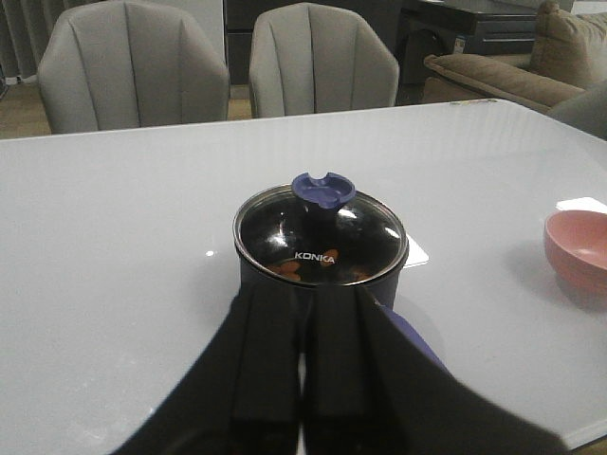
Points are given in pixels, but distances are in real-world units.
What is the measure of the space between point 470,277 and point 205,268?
1.028 ft

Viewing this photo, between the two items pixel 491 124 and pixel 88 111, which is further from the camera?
pixel 88 111

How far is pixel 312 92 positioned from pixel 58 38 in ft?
2.38

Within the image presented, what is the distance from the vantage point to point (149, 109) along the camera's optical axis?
1.38m

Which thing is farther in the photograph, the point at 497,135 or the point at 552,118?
the point at 552,118

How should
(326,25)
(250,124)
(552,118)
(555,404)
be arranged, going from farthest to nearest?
(326,25) → (552,118) → (250,124) → (555,404)

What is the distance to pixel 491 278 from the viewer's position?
1.815 ft

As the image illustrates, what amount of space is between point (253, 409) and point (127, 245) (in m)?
0.55

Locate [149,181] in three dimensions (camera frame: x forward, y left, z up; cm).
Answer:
(73.0, 24.3, 3.9)

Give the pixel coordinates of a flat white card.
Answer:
[414, 253]

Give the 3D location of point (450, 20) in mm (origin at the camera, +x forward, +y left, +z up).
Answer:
(2153, -673, 855)

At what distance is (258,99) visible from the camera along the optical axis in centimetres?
134.2

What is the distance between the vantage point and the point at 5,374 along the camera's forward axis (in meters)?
0.41

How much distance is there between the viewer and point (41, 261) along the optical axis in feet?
1.79

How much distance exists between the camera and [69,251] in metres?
0.56

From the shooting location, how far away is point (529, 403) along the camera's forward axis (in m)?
0.40

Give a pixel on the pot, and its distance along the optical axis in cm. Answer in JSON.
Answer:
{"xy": [317, 276], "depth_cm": 39.9}

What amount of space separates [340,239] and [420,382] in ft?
1.17

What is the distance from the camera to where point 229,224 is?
631 mm
